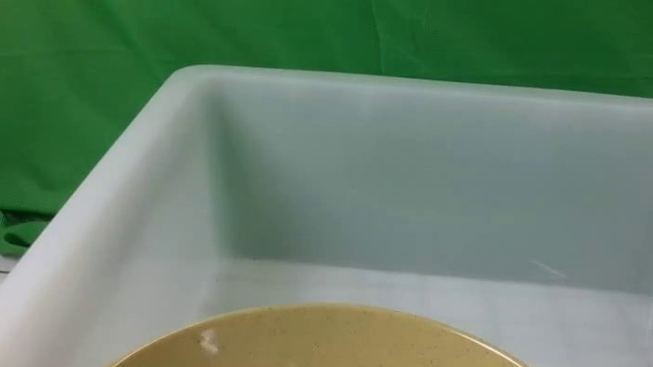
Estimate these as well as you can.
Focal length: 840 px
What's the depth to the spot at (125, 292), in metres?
I'd estimate 0.451 metres.

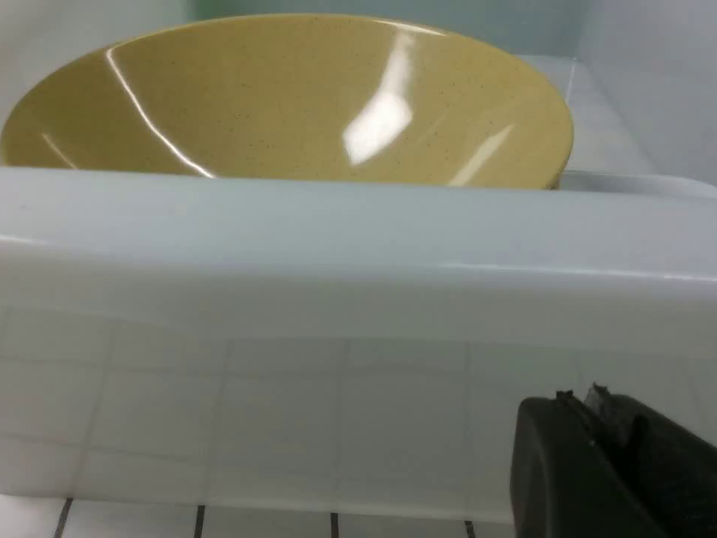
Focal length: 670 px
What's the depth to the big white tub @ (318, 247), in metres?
I'd estimate 0.118 metres.

